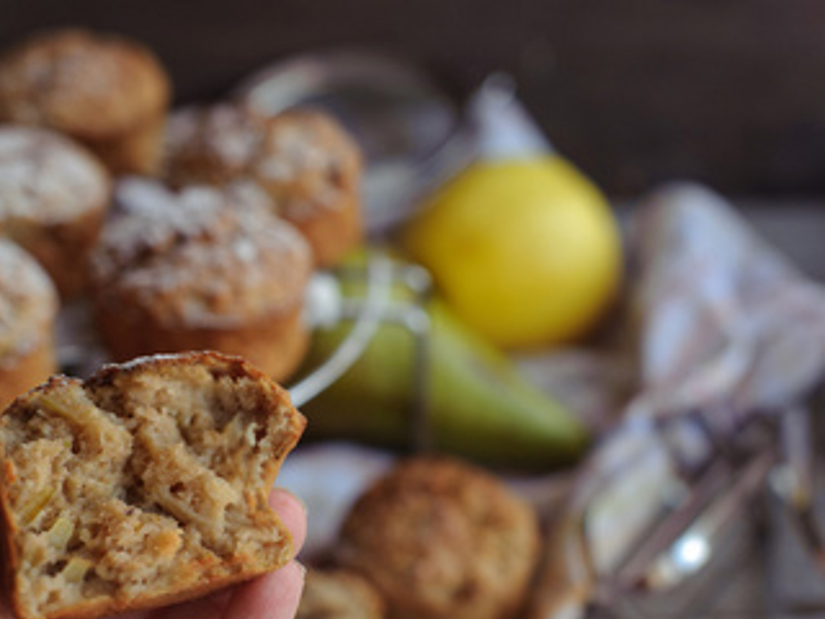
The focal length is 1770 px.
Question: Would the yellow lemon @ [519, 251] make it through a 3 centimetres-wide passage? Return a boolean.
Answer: False

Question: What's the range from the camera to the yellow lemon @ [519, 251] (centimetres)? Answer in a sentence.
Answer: The camera sees the yellow lemon @ [519, 251] at a depth of 60.6 centimetres.

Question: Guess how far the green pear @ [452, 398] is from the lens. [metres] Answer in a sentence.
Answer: Along the camera's viewing axis, the green pear @ [452, 398] is 0.578 metres out.

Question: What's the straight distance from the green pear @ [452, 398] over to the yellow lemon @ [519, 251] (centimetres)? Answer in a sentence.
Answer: The distance separating the green pear @ [452, 398] and the yellow lemon @ [519, 251] is roughly 6.3 centimetres.

